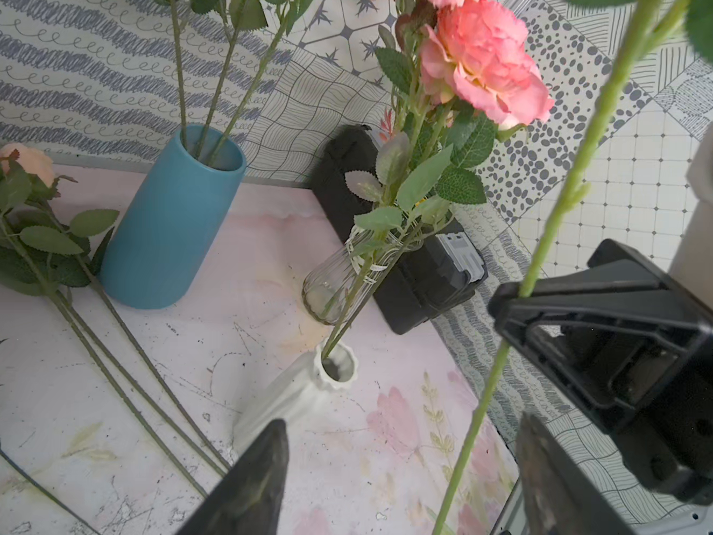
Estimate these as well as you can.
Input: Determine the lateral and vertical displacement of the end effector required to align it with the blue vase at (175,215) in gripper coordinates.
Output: Left: 229 millimeters and down: 62 millimeters
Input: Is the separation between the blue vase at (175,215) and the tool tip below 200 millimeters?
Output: No
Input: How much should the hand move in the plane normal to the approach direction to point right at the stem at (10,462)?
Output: Left: 323 millimeters and down: 205 millimeters
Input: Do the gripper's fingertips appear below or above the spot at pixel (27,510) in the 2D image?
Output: Above
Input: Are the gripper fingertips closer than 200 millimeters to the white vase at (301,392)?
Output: No
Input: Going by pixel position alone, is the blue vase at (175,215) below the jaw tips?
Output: No
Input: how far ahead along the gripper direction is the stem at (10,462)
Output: About 124 millimeters
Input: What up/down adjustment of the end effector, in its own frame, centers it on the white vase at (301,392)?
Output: Down: 200 millimeters
